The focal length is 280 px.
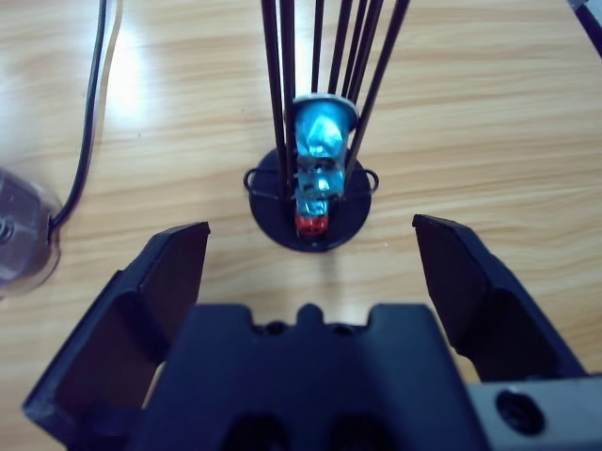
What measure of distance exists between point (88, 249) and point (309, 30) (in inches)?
12.53

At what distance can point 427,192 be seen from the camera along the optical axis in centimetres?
26.7

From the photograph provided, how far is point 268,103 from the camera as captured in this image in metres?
0.285

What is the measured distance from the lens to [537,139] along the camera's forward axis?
29.1 cm

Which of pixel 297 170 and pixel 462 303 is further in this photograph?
pixel 297 170

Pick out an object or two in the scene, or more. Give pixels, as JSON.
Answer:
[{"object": "capsule rack", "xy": [309, 202]}]

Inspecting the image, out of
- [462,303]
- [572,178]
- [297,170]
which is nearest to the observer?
[462,303]

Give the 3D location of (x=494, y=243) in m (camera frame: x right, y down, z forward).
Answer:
(0.171, 0.005, 0.256)

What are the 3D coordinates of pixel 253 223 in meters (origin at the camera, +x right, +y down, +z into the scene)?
(-0.049, -0.014, 0.250)

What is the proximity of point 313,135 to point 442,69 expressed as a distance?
11.07 inches

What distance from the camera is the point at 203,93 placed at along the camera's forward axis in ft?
0.932

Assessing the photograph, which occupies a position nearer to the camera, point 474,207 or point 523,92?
point 474,207

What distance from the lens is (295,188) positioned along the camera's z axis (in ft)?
0.608

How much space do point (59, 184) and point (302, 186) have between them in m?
0.239

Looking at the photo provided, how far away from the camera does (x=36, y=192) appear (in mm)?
220

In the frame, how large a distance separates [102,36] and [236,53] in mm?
148

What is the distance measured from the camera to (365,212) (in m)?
0.251

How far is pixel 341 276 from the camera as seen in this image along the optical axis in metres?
0.240
